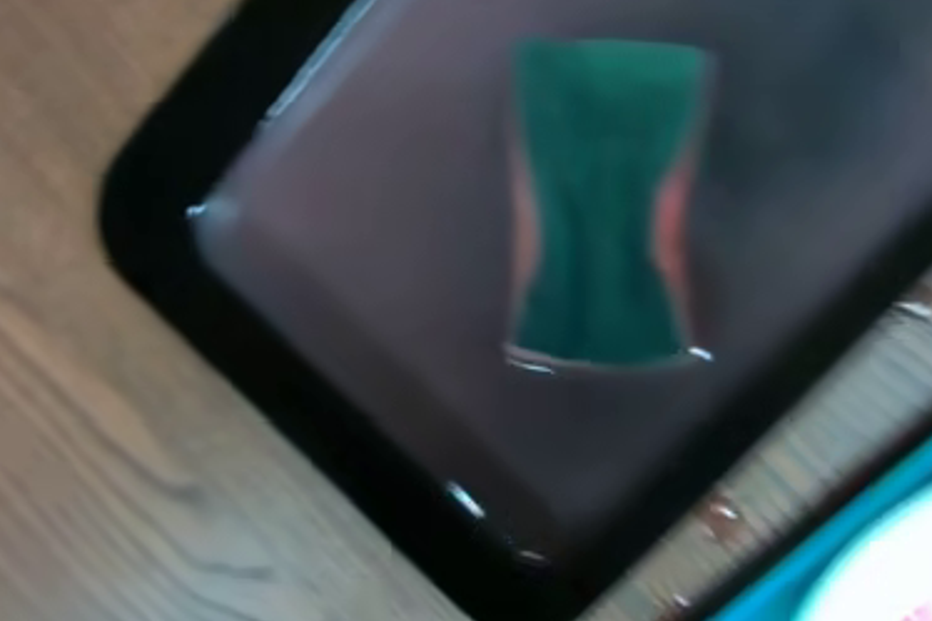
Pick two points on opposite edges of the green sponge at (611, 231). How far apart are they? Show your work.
Actual size: about 8.9 cm
Edges: (611, 41), (611, 365)
Size in pixels = 365 - 41 = 324 px
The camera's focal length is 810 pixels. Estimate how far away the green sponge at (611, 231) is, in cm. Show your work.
Depth = focal length * actual size / size in pixels = 810 * 8.9 / 324 = 22.2 cm
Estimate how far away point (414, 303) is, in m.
0.263
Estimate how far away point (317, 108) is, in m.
0.259
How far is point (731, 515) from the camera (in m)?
0.262
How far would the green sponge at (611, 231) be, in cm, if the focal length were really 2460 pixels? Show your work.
Depth = focal length * actual size / size in pixels = 2460 * 8.9 / 324 = 67.6 cm
